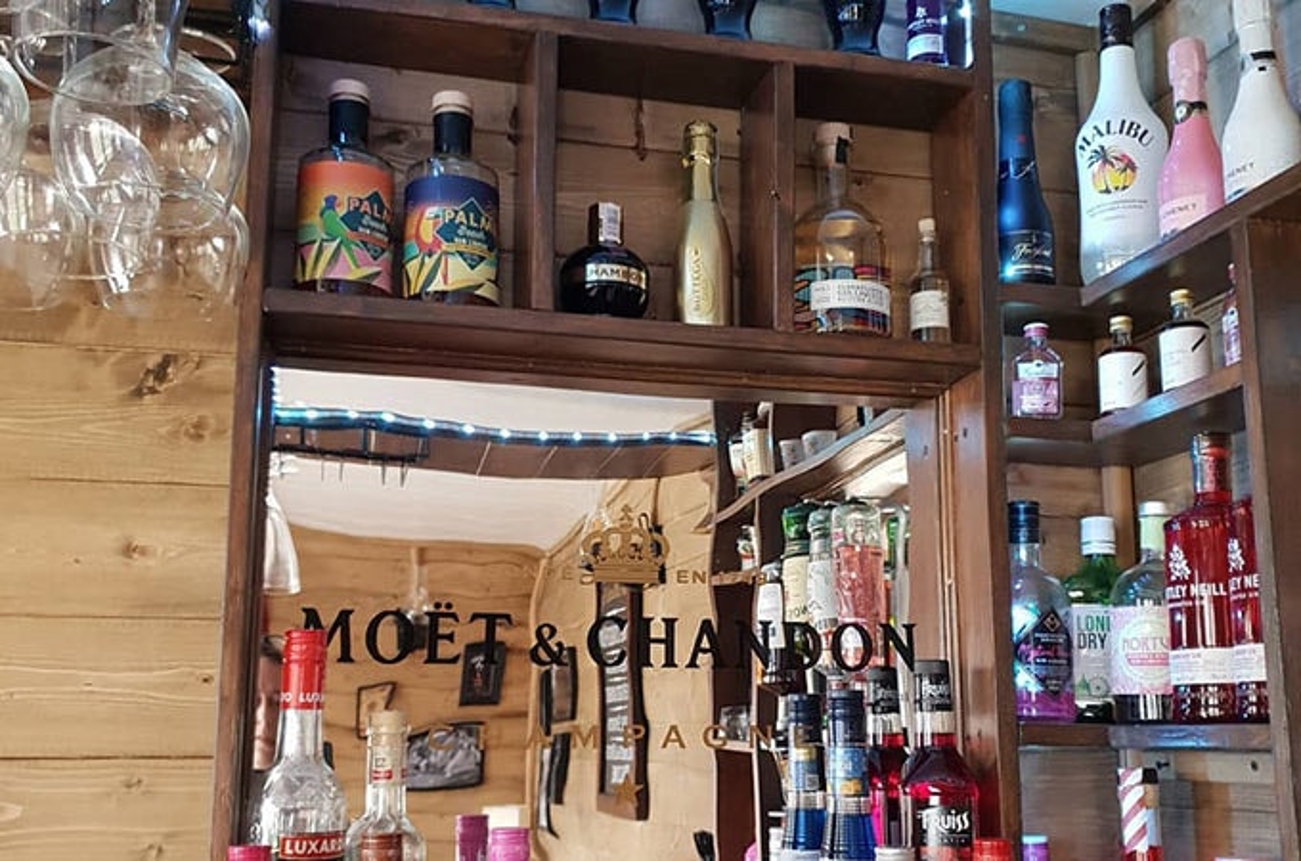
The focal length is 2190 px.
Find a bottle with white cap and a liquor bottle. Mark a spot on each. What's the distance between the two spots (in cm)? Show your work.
Bottle with white cap: at (345, 205), depth ≈ 209.4 cm
Liquor bottle: at (1200, 590), depth ≈ 214.7 cm
Difference across the image ≈ 90.9 cm
Depth difference = 214.7 - 209.4 = 5.3 cm
Straight-line distance = sqrt(difference across the image^2 + depth difference^2) = sqrt(90.9^2 + 5.3^2) = 91.1 cm
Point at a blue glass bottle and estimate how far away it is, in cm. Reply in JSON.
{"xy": [1020, 194], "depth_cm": 238.0}
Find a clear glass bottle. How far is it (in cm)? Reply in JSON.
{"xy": [1143, 628], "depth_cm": 220.2}
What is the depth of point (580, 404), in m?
2.258
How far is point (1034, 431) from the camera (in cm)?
227.4
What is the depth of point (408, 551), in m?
2.183
